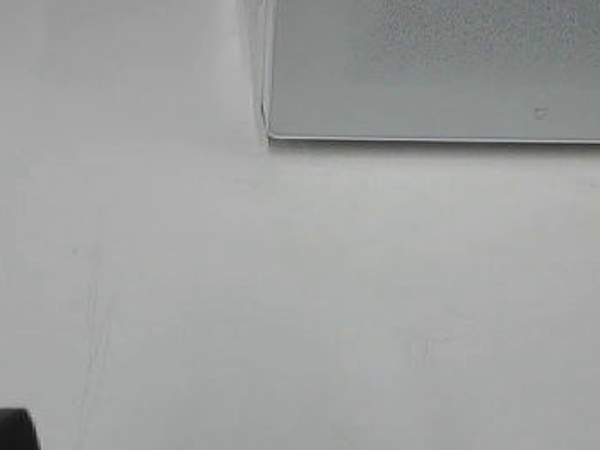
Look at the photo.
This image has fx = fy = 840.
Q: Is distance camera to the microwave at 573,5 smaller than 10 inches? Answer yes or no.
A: No
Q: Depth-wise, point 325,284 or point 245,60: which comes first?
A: Point 325,284
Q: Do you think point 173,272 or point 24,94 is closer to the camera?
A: Point 173,272
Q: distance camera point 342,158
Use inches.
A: 20.9 inches
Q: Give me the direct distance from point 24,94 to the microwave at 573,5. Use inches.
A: 13.6 inches
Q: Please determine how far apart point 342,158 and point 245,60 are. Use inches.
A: 4.7 inches
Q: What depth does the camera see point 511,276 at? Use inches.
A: 18.3 inches
